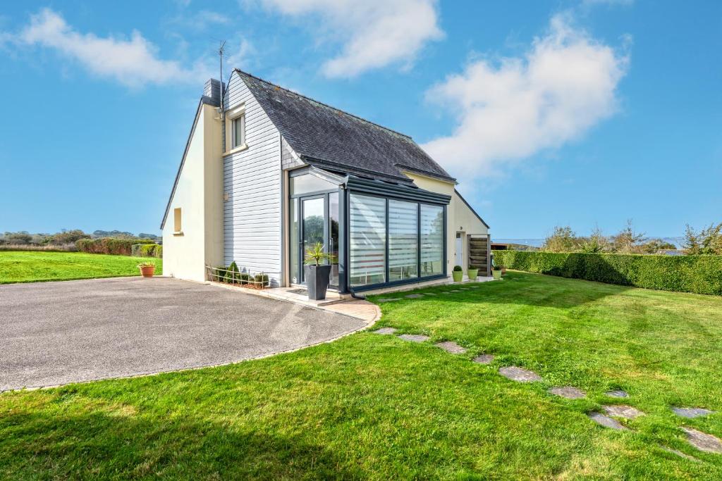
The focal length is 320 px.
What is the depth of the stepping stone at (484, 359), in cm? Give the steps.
Edges: (473, 358), (493, 359)
Physical span ≈ 29.2 cm
Span in the image = sqrt((493 - 473)^2 + (359 - 358)^2) = 20 px
Distance from the camera = focal length * physical span / span in the image = 320 * 29.2 / 20 = 467.2 cm
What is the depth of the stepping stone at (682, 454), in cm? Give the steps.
Edges: (660, 446), (700, 462)
Physical span ≈ 36.4 cm
Span in the image = sqrt((700 - 660)^2 + (462 - 446)^2) = 43 px
Distance from the camera = focal length * physical span / span in the image = 320 * 36.4 / 43 = 270.9 cm
